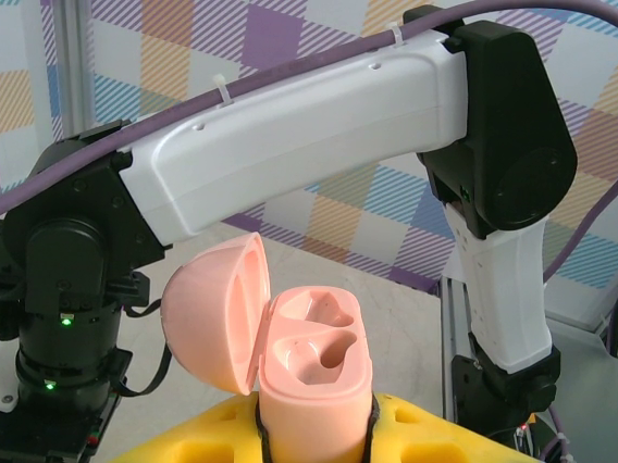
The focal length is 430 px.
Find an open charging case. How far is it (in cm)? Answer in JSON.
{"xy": [305, 424], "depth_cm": 6.8}
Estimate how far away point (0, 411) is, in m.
0.281
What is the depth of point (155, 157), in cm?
20.1
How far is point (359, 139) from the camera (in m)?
0.226
